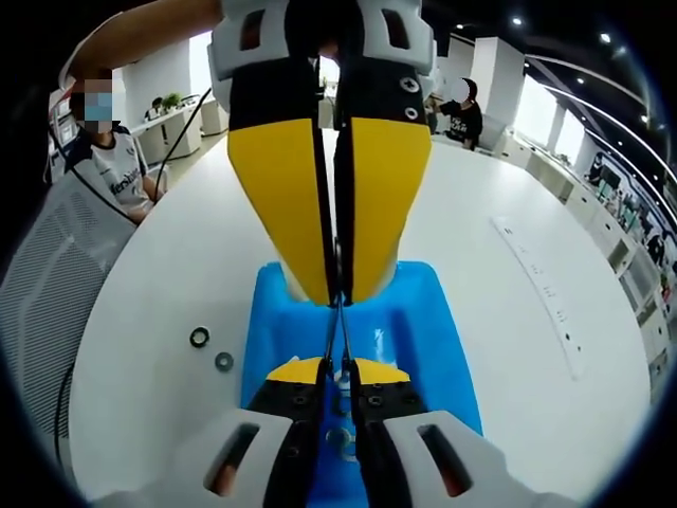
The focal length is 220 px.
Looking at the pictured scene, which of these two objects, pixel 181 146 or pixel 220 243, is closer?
pixel 220 243

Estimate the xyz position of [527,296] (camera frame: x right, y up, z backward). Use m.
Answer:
(0.233, -0.047, -0.204)

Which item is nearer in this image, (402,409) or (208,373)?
(402,409)

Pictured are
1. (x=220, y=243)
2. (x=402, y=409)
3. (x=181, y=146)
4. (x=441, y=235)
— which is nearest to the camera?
(x=402, y=409)

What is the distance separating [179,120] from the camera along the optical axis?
2057mm

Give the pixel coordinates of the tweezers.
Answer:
(346, 333)

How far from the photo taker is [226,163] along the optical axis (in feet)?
1.291

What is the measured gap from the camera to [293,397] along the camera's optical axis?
0.071m

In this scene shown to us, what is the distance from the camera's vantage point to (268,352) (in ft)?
0.440

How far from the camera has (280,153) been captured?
4.7cm

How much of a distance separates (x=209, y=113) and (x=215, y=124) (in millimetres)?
241

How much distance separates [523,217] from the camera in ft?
1.129

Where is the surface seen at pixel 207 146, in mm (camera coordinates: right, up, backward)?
(-2051, 1742, -2701)

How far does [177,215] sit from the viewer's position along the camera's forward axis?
26.3cm

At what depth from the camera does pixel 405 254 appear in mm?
238

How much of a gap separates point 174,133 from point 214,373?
3.626 meters

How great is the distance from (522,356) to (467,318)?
0.079m

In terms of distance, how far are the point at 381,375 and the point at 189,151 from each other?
3.626 meters
